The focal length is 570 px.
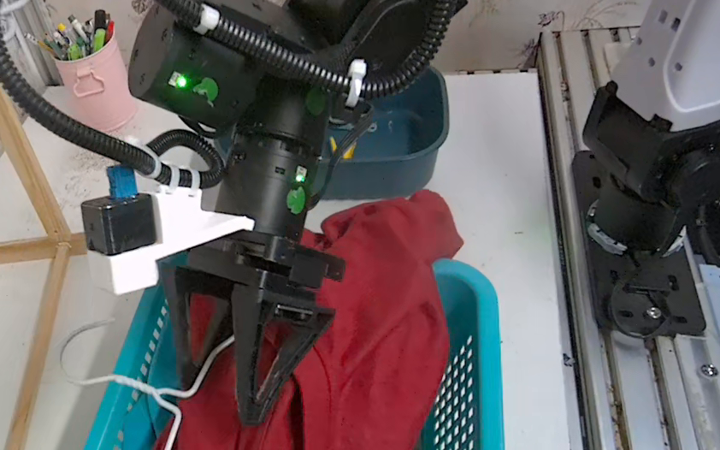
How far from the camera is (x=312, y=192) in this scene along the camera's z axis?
1.225 ft

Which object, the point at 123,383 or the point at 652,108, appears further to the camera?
the point at 652,108

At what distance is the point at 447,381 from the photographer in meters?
0.480

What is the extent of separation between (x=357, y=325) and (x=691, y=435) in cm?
27.0

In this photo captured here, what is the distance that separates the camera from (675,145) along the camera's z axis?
0.510 m

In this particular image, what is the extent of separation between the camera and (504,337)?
0.563 m

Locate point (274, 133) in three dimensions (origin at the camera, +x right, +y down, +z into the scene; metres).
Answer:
(-0.050, -0.050, 0.335)

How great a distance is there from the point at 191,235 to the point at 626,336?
403mm

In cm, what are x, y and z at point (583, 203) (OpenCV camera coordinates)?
(19.7, -1.9, 65.3)

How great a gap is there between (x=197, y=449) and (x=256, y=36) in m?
0.228

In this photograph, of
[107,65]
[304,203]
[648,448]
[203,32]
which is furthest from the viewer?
[107,65]

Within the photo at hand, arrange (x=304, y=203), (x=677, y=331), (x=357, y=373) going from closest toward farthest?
1. (x=304, y=203)
2. (x=357, y=373)
3. (x=677, y=331)

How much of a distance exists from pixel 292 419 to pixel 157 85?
19.6 cm

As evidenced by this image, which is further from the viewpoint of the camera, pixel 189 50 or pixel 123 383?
pixel 123 383

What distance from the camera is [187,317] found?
36.0cm

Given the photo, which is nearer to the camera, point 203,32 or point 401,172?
point 203,32

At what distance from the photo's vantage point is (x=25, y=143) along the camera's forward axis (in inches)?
20.06

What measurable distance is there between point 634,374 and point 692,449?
5.9 cm

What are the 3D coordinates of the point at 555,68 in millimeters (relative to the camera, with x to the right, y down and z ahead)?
(213, -175, 806)

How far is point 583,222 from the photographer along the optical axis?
635 millimetres

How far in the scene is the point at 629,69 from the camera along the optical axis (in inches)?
20.41

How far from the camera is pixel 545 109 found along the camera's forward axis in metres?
0.773

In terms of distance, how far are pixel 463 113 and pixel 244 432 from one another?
51.4 cm
